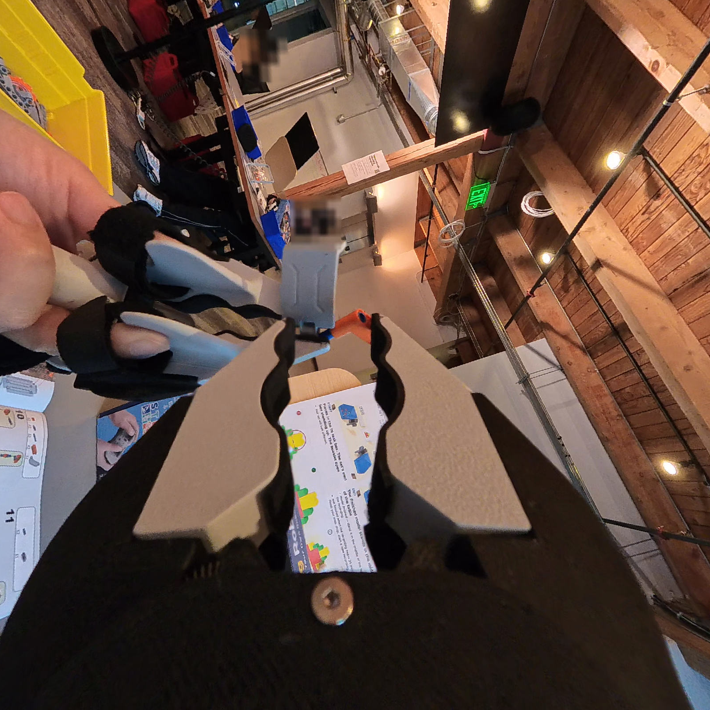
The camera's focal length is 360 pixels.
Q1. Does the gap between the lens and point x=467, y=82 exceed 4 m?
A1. No

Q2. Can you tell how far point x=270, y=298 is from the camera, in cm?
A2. About 16.5 cm

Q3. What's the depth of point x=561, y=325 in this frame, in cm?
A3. About 421.6 cm

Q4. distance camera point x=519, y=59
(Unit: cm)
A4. About 294.8 cm

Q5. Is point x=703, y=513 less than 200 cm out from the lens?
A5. No

